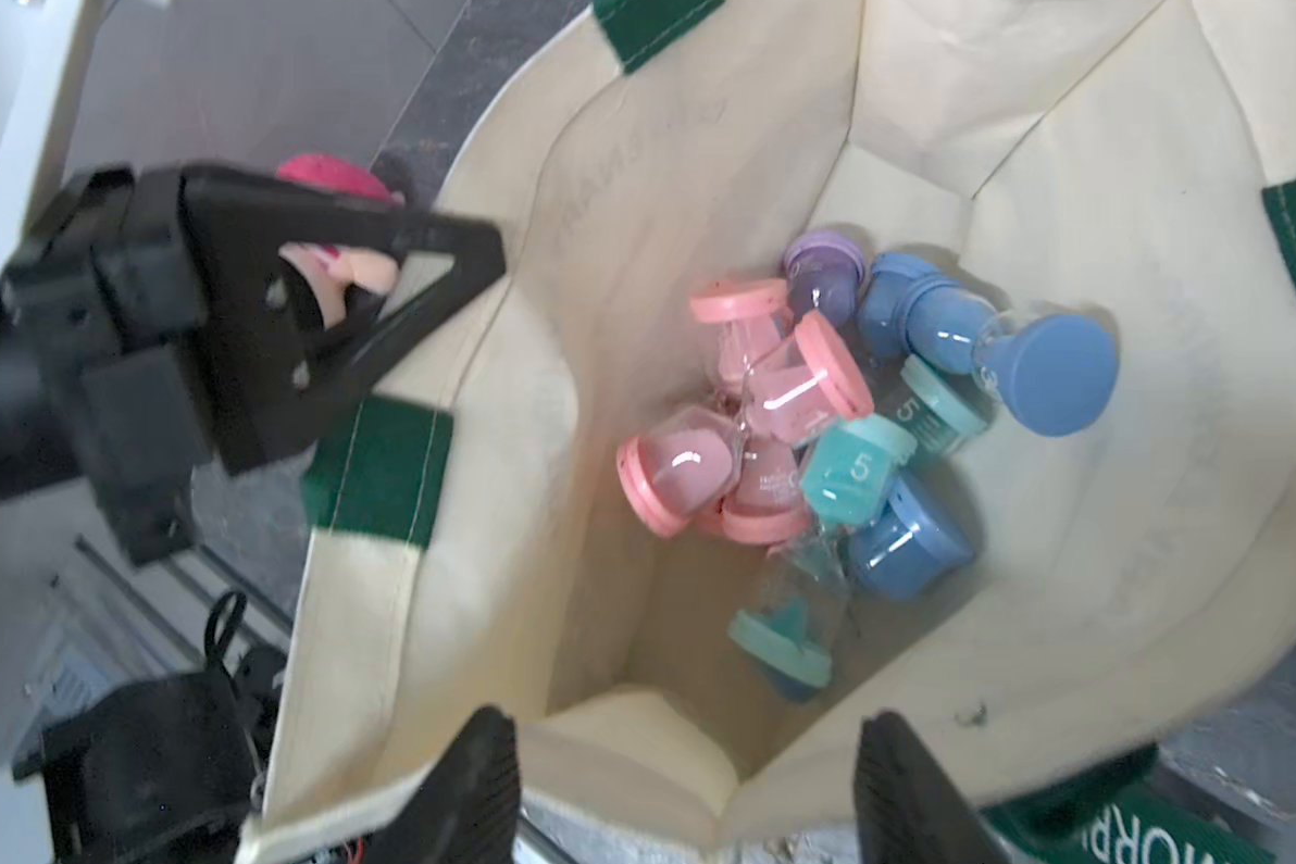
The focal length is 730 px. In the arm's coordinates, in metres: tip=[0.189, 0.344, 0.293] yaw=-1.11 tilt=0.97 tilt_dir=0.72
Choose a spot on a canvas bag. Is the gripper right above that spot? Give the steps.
Canvas bag: at (1043, 47)
Going straight down, the gripper lands at: (916, 726)
Offset right in the image ≈ 0.080 m
Offset up in the image ≈ 0.185 m
Image right, in the arm's axes = (cos(yaw), sin(yaw)) = (cos(-1.11), sin(-1.11)) = (0.445, -0.896)
Image up, in the arm's axes = (-sin(yaw), cos(yaw)) = (0.896, 0.445)
Move = offset right * image right + offset up * image up = 0.080 * (0.445, -0.896) + 0.185 * (0.896, 0.445) = (0.201, 0.011) m
Goal = tip + move = (0.189, 0.344) + (0.201, 0.011) = (0.390, 0.355) m
Distance to move = sqrt(0.201^2 + 0.011^2) = 0.201 m
Lined up (within 0.02 m)? 0.201 >= 0.02, so no
